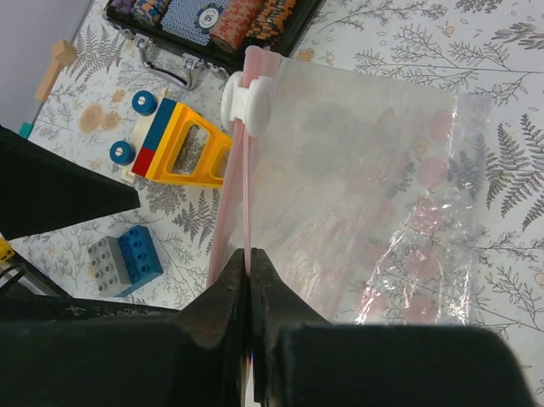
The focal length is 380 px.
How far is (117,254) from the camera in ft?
1.413

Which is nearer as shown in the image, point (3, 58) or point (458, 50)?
point (458, 50)

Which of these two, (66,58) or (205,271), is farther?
(66,58)

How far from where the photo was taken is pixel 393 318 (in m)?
0.339

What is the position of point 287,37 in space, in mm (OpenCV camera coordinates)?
(16, -180, 419)

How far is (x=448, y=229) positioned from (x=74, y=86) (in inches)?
21.89

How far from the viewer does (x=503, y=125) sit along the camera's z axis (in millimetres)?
346

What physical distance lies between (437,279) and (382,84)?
19.6 cm

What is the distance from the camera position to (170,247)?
0.444 meters

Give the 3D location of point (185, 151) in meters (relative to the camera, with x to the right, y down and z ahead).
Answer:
(-0.107, -0.064, 0.468)

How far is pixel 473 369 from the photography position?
0.031 meters

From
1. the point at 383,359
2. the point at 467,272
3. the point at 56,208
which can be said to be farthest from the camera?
the point at 467,272

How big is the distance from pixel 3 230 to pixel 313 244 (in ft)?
0.792

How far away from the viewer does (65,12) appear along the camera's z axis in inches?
26.14

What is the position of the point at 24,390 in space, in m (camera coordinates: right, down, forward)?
(-0.020, 0.015, 0.029)

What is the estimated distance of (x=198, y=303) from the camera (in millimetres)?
90

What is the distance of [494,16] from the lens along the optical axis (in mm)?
372

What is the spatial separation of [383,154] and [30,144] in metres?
0.291

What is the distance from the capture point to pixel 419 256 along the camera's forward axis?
34.3 cm

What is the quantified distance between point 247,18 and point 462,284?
1.154 feet

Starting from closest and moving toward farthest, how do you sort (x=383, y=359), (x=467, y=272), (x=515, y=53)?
(x=383, y=359) → (x=467, y=272) → (x=515, y=53)

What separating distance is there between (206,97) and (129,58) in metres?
0.163
